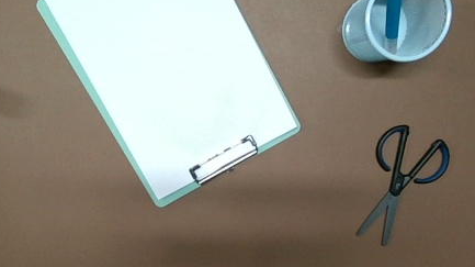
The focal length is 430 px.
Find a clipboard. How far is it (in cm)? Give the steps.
Location: (154, 35)
Opposite edges: (95, 103), (243, 18)
Apparent size = sqrt((243 - 95)^2 + (103 - 18)^2) = 171 px
Actual size: about 21.9 cm
Depth = focal length * actual size / apparent size = 430 * 21.9 / 171 = 55.1 cm
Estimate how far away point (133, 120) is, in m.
0.560
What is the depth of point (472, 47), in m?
0.532
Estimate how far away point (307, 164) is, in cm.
56.5
